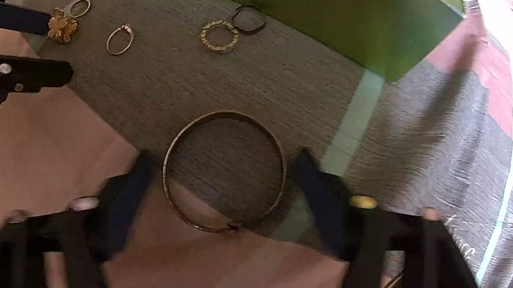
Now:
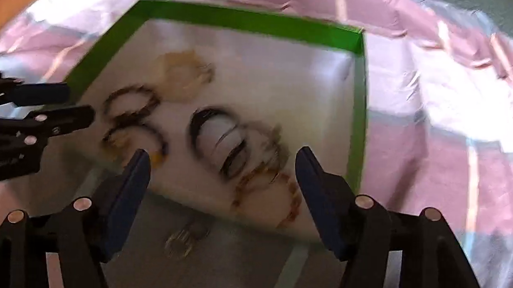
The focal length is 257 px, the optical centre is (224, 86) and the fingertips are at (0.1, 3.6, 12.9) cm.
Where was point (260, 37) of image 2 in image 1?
out of view
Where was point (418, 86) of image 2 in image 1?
out of view
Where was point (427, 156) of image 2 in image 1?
[483, 37]
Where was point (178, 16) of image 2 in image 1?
out of view
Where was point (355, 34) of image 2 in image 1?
out of view
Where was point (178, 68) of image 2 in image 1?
out of view
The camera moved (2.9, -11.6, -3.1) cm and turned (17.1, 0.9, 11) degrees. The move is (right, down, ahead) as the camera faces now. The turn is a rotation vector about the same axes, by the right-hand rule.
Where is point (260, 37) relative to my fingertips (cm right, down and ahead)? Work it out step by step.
Same point in image 1: out of view, so can't triangulate
Depth: about 28.8 cm
Right of the camera: about 4.2 cm
Down from the camera: about -5.6 cm
From the fingertips = (right, down, depth) - fingertips = (4.2, -5.6, 28.8) - (0.1, 3.6, 12.9) = (4.1, -9.2, 15.9) cm
Between the fingers? no
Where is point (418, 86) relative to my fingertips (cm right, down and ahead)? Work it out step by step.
Same point in image 1: out of view, so can't triangulate
Depth: about 24.9 cm
Right of the camera: about 23.8 cm
Down from the camera: about -0.1 cm
From the fingertips = (right, down, depth) - fingertips = (23.8, -0.1, 24.9) - (0.1, 3.6, 12.9) = (23.7, -3.7, 12.0) cm
Between the fingers? no
